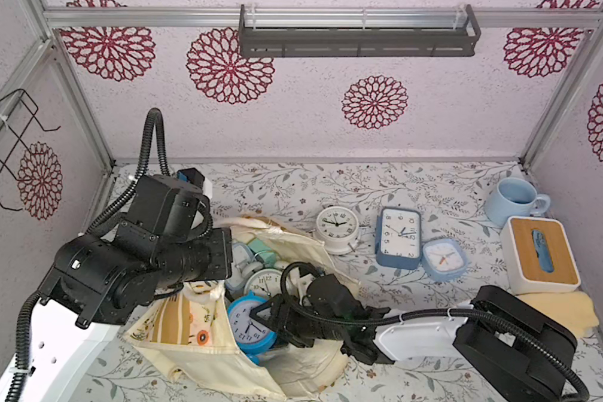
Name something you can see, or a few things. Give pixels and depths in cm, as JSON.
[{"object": "white round alarm clock", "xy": [340, 224], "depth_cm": 105.0}, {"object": "white wooden tissue box", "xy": [529, 254], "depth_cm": 97.8}]
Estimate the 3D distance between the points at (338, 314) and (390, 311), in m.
0.083
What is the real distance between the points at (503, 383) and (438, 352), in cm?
9.9
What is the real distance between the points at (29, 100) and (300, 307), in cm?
65.4
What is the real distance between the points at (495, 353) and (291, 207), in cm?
70.7
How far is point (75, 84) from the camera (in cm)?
105.5
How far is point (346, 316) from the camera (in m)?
0.709
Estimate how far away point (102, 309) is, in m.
0.396
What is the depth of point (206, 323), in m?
0.699
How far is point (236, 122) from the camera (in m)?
1.177
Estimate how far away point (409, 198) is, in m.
1.157
